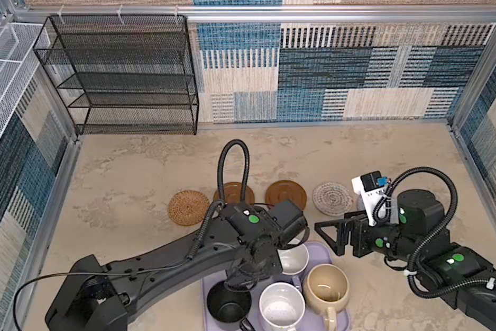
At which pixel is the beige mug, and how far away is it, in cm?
(326, 286), 89.3 cm
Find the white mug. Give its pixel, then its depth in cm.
(282, 305), 86.6 cm
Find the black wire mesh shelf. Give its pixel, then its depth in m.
(110, 71), 1.111 m
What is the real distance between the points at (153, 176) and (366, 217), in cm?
63.1
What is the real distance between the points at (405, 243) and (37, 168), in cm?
93.4
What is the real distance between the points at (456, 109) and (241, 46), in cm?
68.3
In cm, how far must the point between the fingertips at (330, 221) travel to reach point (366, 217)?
10.2
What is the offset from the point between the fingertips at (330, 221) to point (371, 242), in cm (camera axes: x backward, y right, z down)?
9.6, 5.2, 2.3
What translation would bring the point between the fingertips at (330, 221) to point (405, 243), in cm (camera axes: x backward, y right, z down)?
14.1, 9.5, 1.5
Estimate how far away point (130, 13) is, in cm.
93.6
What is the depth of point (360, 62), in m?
1.11
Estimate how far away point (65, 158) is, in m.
1.21
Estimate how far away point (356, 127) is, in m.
1.23
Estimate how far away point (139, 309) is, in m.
0.47
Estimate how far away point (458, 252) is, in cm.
60.2
